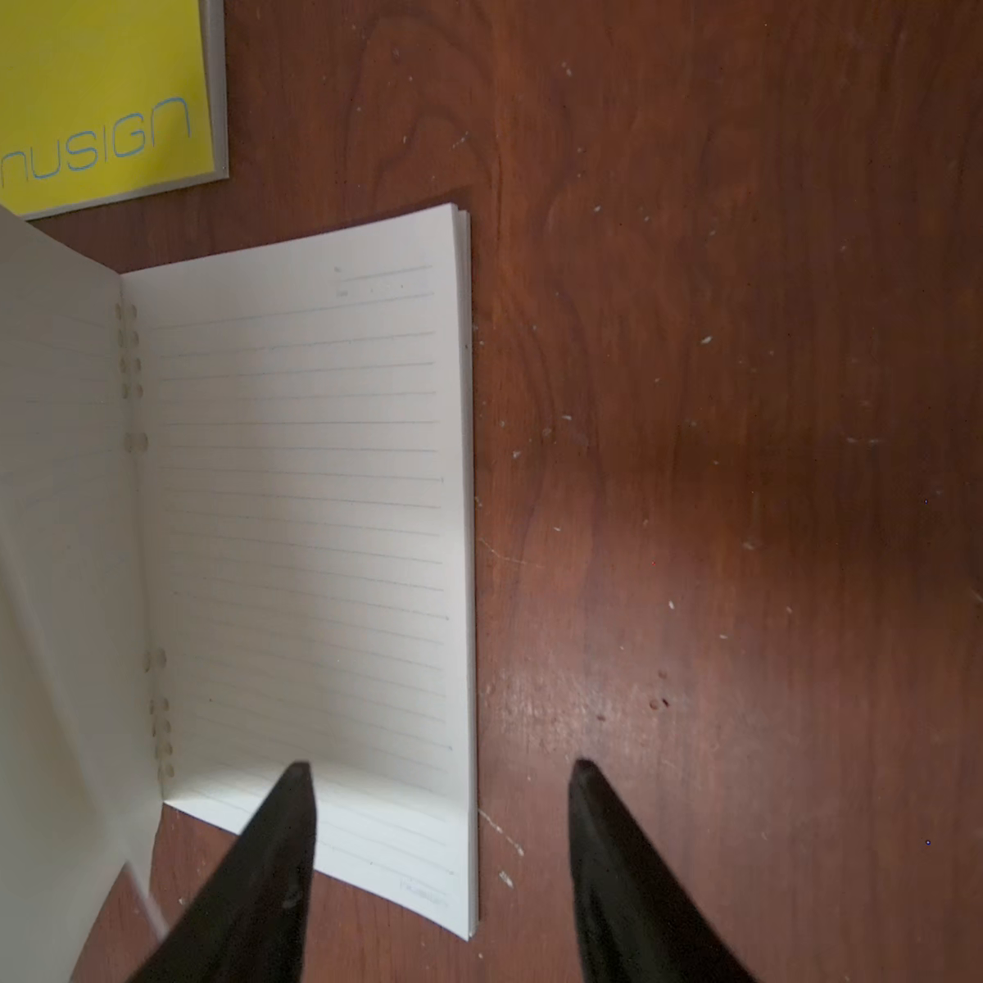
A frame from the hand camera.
An arrow in the image starts at the lined page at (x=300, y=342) and ends at the yellow notebook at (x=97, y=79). Ignoring vertical movement, which way does it point, right or left? Answer: left
Which edge of the image, left or right, is the yellow notebook closer to than the gripper is? Answer: left
Hit the lined page from its left side, as seen in the image: would it move toward the picture's middle? Answer: yes
